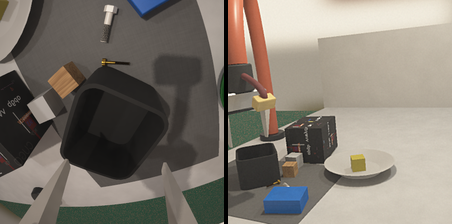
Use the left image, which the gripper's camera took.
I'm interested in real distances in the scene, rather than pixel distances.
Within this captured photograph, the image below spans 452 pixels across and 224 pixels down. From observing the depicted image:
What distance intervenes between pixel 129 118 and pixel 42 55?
149mm

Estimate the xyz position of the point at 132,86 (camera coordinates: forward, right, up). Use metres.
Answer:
(0.149, 0.020, 0.026)

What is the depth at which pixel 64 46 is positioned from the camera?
172 millimetres

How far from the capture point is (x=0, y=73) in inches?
7.87

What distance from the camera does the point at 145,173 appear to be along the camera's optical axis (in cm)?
26.9

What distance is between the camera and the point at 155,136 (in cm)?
14.7

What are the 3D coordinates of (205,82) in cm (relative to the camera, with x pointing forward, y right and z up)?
(17.3, 12.4, 4.0)

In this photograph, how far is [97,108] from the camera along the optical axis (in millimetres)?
207

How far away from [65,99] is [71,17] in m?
0.11

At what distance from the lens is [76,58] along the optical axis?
178 millimetres

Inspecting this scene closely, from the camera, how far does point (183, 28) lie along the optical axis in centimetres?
14.5

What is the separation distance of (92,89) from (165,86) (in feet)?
0.31

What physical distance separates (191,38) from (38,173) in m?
0.40

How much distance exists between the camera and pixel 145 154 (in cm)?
15.2

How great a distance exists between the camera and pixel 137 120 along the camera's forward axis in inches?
8.24

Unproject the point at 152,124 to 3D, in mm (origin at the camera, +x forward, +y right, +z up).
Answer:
(169, 46, -14)

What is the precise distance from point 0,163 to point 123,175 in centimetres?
16.4
